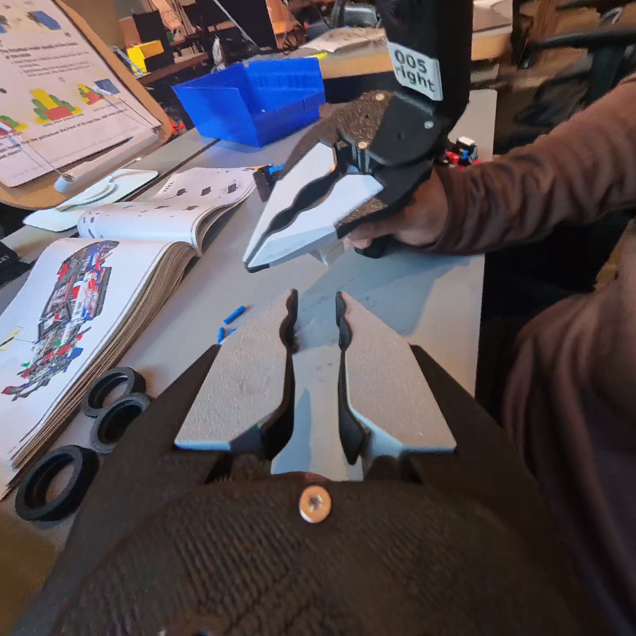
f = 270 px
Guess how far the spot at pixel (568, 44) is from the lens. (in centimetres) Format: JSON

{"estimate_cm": 65.5}

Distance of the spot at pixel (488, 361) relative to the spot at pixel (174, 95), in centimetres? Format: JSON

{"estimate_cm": 244.3}

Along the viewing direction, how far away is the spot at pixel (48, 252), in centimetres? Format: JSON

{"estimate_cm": 33.4}

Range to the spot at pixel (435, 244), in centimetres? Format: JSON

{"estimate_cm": 25.2}

